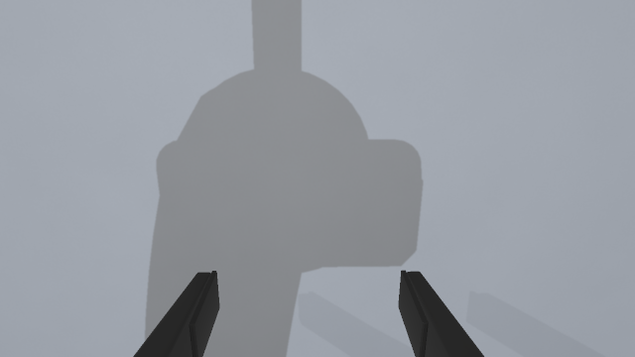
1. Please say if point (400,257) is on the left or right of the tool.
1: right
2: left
1
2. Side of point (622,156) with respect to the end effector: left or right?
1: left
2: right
2
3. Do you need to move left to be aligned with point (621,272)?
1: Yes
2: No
2
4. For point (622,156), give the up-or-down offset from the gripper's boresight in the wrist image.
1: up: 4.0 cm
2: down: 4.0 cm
1
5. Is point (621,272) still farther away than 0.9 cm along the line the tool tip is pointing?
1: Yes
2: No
1
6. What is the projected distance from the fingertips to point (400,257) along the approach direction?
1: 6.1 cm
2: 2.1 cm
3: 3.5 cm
2
